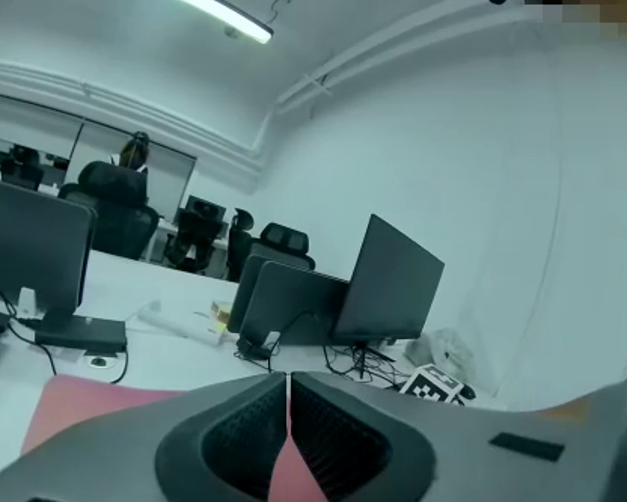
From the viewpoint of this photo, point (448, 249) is 121 centimetres away.
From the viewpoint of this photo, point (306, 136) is 278 centimetres away.
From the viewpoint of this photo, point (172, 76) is 223 centimetres away.
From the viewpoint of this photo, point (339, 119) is 234 centimetres away.
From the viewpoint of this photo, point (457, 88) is 135 centimetres away.
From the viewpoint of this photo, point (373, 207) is 170 centimetres away.
